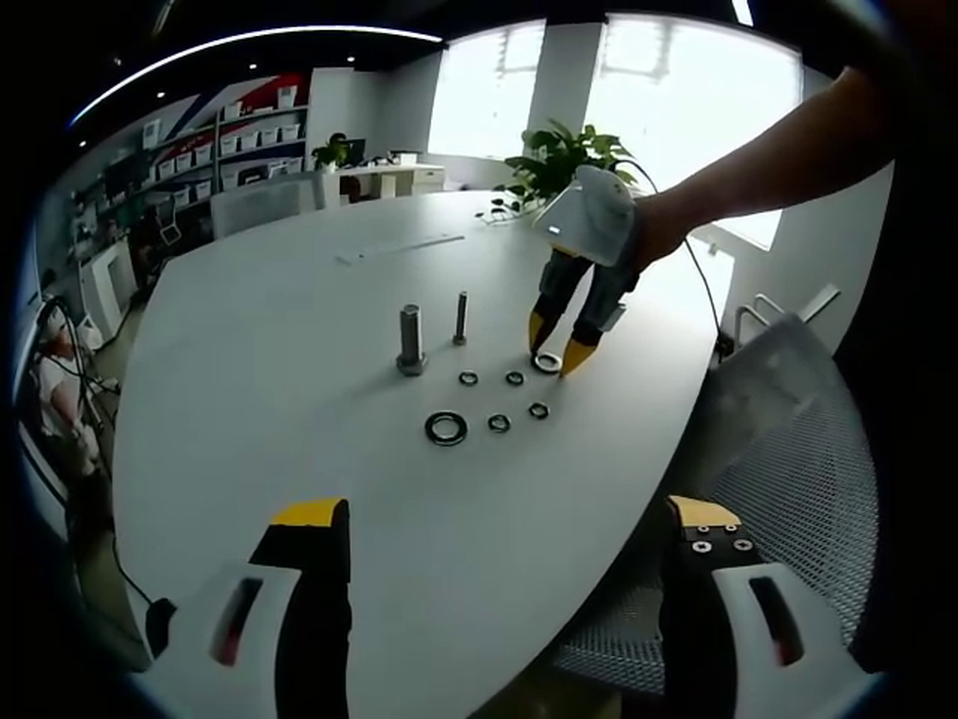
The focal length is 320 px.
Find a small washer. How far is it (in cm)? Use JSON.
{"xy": [443, 441], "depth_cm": 25.0}
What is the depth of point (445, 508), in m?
0.204
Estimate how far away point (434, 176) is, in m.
2.945
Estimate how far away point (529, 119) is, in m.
2.478
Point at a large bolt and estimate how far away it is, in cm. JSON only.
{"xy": [410, 360], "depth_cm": 29.9}
